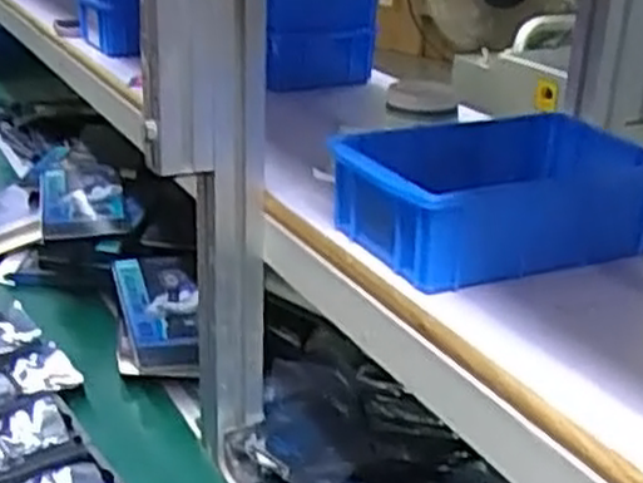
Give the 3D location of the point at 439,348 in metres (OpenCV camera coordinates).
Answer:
(0.064, 0.058, 0.528)

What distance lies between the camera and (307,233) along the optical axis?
654 millimetres

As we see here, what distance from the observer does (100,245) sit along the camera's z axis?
1.000 metres

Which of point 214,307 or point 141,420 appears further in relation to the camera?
point 141,420

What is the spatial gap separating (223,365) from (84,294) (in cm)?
35.2

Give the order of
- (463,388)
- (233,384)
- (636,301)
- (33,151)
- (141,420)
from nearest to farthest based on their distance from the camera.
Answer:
(463,388) < (636,301) < (233,384) < (141,420) < (33,151)

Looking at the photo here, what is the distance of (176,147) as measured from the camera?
0.768 m

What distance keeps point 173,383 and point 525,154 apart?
38.8cm

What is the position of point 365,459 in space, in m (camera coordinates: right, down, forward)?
(0.034, 0.169, 0.755)

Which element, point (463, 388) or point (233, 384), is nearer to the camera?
point (463, 388)

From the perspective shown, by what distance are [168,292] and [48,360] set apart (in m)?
0.136

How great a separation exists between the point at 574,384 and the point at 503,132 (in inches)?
8.69

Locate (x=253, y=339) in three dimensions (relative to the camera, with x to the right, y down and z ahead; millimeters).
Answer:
(-50, 72, 717)

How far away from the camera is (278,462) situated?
29.13 inches

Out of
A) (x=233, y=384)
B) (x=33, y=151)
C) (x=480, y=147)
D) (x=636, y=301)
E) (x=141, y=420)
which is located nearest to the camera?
(x=636, y=301)

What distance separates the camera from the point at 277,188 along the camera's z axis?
29.74 inches

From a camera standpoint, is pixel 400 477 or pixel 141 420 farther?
pixel 141 420

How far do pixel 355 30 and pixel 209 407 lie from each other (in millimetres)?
433

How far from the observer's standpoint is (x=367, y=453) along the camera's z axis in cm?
75.8

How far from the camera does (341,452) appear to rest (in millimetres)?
767

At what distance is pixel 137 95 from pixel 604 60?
437 millimetres

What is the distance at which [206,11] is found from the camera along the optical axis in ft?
2.297

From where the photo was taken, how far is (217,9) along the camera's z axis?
694 millimetres
